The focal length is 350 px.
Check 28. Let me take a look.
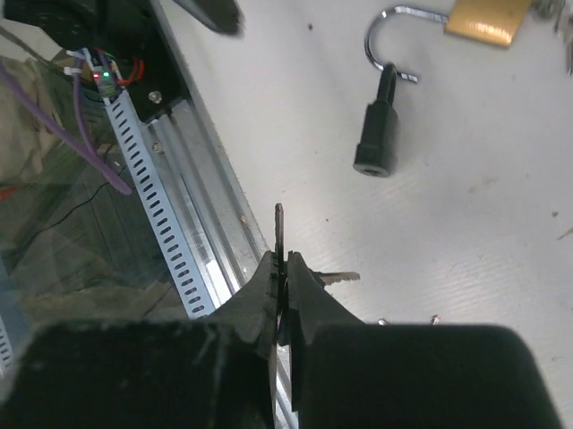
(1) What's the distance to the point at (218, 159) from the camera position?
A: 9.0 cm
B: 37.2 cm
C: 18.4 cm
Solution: B
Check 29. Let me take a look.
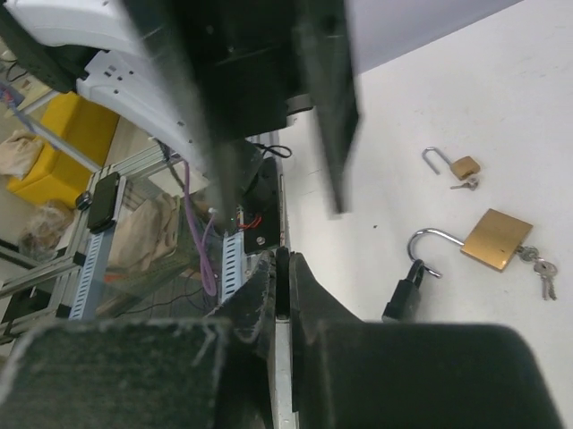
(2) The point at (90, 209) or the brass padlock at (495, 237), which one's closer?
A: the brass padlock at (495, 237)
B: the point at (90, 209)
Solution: A
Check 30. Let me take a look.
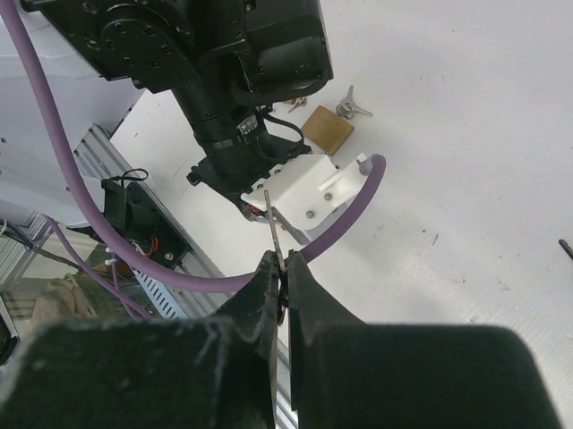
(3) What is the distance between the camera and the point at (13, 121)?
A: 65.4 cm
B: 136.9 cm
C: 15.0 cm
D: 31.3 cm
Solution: A
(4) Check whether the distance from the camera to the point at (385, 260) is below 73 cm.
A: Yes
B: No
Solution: A
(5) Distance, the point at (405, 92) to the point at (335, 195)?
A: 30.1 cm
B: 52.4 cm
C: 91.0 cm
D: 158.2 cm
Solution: A
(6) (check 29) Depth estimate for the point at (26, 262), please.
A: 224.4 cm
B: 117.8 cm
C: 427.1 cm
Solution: A
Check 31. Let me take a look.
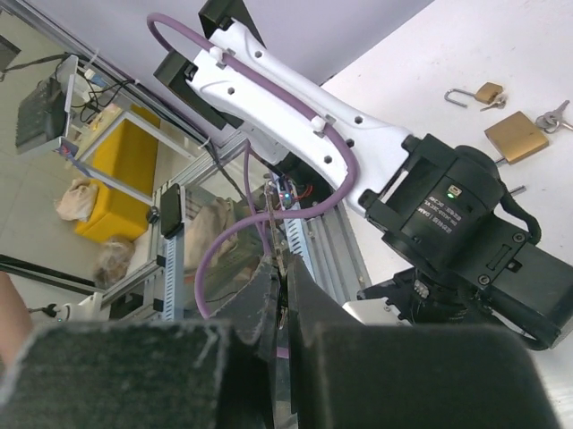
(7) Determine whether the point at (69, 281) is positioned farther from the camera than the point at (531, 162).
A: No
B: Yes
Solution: B
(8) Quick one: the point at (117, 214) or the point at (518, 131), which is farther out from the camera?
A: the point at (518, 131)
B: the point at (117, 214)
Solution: B
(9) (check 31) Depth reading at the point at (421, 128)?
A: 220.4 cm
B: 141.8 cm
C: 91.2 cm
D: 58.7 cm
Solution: D
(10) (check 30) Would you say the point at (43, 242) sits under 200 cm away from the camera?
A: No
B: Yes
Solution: B
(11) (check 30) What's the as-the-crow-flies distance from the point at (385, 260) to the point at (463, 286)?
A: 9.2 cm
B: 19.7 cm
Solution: A
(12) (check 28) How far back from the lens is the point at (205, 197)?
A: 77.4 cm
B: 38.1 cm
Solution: B
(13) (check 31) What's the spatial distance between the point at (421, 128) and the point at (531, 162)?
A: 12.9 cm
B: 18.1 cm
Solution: B
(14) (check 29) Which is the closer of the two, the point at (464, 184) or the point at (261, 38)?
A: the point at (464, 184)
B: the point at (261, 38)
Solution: B
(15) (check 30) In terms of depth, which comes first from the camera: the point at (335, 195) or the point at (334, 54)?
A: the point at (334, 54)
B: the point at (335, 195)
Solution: B
